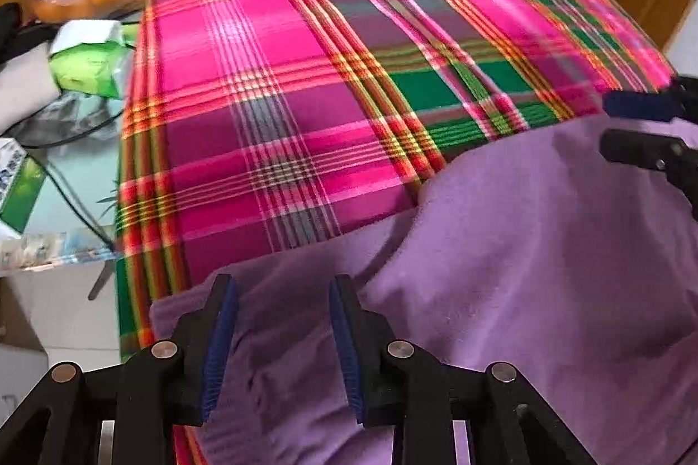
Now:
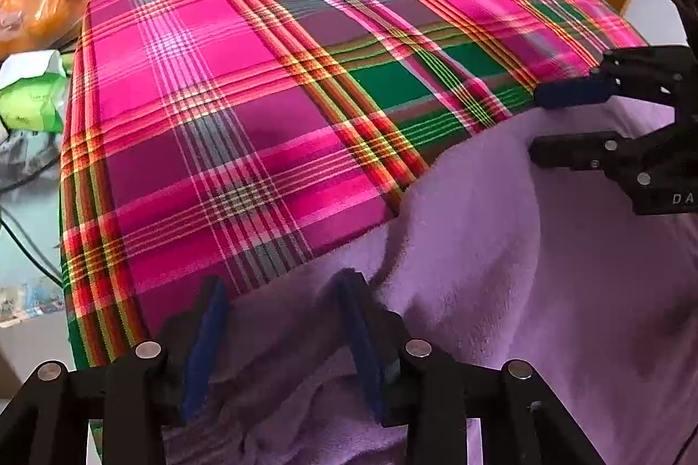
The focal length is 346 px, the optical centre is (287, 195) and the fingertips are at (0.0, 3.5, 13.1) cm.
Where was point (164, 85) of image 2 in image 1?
[223, 66]
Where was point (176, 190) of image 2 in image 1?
[227, 158]
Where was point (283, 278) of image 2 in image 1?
[308, 248]
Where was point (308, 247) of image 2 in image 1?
[336, 221]
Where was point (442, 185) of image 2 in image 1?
[454, 184]
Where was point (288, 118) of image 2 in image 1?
[331, 108]
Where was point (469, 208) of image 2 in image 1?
[476, 203]
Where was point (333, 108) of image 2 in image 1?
[371, 104]
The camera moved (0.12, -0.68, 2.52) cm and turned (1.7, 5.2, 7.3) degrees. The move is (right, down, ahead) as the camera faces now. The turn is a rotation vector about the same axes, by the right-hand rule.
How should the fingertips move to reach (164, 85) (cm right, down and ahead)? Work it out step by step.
Same point in image 1: (223, 66)
Lens distortion: too large to triangulate
Depth by eye ≈ 19.0 cm
Right of the camera ≈ -7.4 cm
Down from the camera ≈ -6.5 cm
From the fingertips = (right, down, depth) - fingertips = (-7.4, -6.5, 19.0) - (0.0, 3.5, 13.1) = (-7.4, -10.0, 5.9) cm
Would the fingertips close on that exact spot? no
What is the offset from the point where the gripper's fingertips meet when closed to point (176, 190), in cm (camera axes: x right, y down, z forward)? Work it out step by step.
Same point in image 1: (227, 158)
Lens distortion: too large to triangulate
Depth by eye ≈ 15.2 cm
Right of the camera ≈ -5.1 cm
Down from the camera ≈ -0.2 cm
From the fingertips = (right, down, depth) - fingertips = (-5.1, -0.2, 15.2) - (0.0, 3.5, 13.1) = (-5.1, -3.7, 2.1) cm
Would the fingertips close on that exact spot? no
